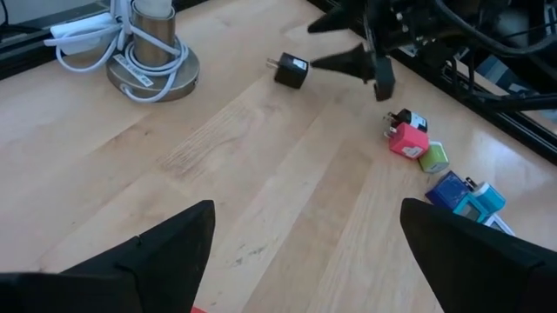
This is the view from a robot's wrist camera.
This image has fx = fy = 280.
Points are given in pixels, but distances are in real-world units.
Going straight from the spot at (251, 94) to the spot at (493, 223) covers 34.9 cm.
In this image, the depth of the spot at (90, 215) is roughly 22.4 cm.
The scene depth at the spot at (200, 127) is 30.7 cm.
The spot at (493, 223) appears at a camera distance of 35.6 cm.
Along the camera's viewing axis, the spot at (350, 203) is 31.7 cm out.
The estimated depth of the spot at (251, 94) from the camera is 36.2 cm.
